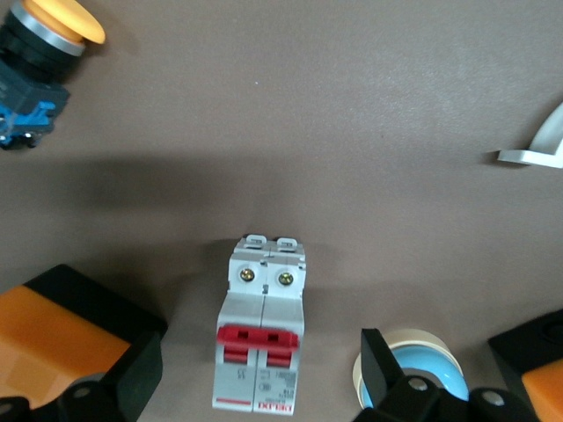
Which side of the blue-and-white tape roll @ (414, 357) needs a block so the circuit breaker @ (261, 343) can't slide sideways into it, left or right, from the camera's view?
Left.
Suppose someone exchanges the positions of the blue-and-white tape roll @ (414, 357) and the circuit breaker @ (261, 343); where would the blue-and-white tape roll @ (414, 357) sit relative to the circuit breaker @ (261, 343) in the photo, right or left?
Left.
